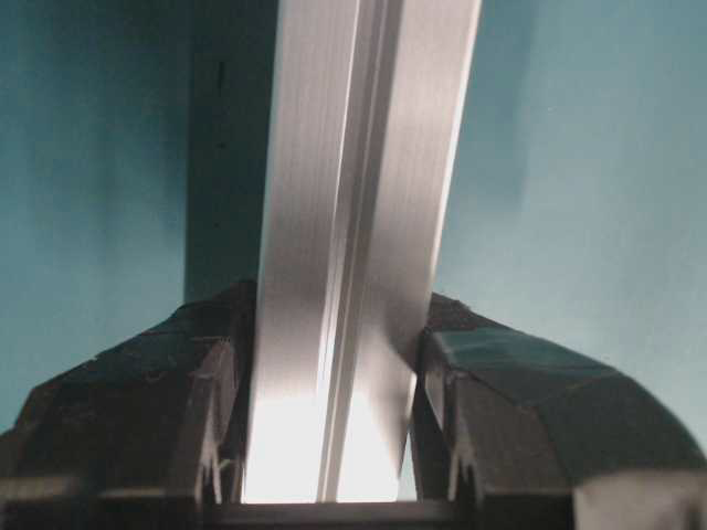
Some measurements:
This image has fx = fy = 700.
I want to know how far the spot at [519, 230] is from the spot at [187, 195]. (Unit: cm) Close to 8.2 cm.
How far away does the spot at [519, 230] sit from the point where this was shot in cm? Depth: 17.6 cm.
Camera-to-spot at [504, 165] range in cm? Its depth is about 17.0 cm.
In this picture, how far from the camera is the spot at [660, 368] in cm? Close to 19.1 cm.
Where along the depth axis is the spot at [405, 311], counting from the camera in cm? Its depth is about 11.9 cm.
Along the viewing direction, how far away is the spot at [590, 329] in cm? 18.7 cm, roughly.
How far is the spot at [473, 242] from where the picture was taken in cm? Roughly 17.7 cm.
